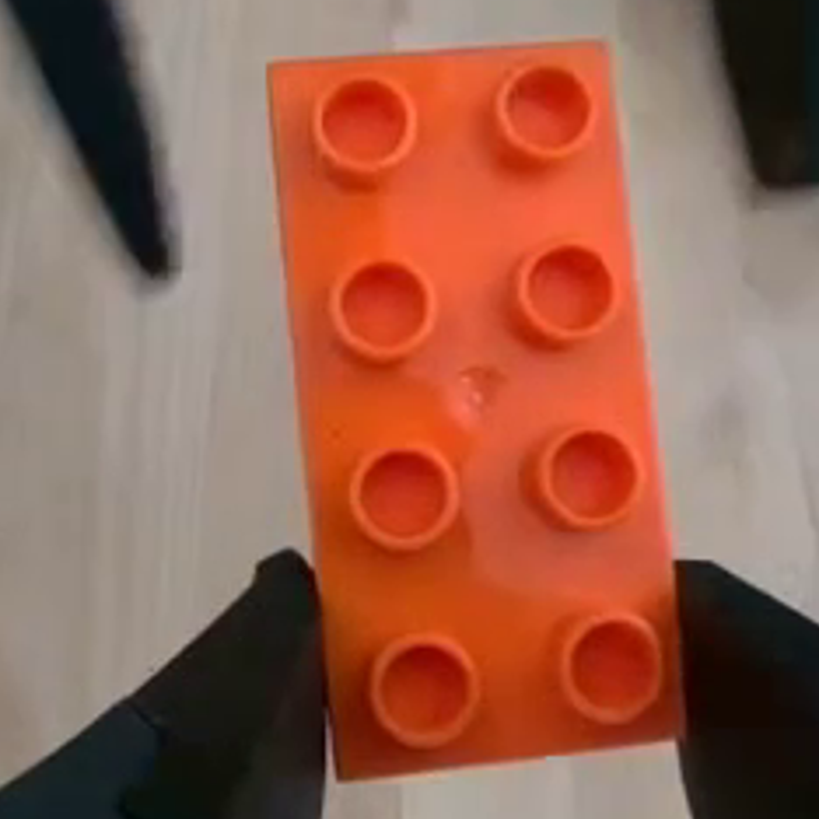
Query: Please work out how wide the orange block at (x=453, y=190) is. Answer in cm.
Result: The breadth of the orange block at (x=453, y=190) is about 3.0 cm.
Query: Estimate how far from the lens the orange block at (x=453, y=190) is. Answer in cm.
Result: Measured from the camera, the orange block at (x=453, y=190) is 10.0 cm away.
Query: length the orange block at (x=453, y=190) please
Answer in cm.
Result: Based on the photo, the length of the orange block at (x=453, y=190) is estimated at 6.2 cm.
